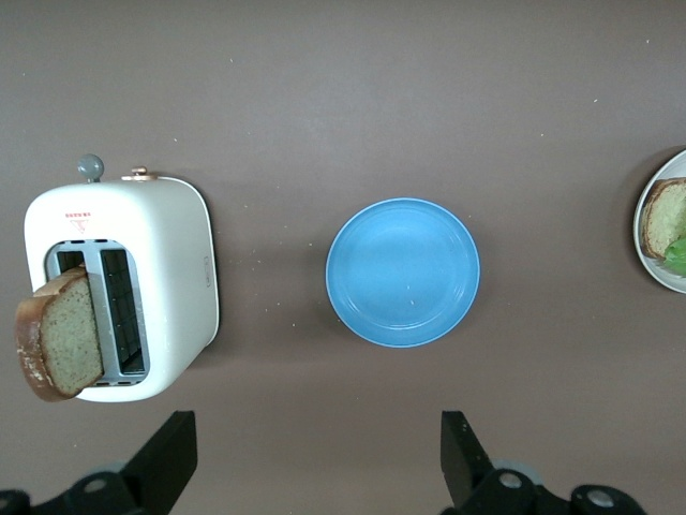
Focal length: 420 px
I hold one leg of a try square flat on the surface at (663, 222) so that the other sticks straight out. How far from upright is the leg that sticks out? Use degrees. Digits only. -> 4
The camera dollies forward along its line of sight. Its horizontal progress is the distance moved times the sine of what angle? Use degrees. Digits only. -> 12
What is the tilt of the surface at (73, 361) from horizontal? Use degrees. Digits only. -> 90
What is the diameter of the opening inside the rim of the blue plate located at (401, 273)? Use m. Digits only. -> 0.19
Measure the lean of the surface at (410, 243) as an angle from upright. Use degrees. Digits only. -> 87
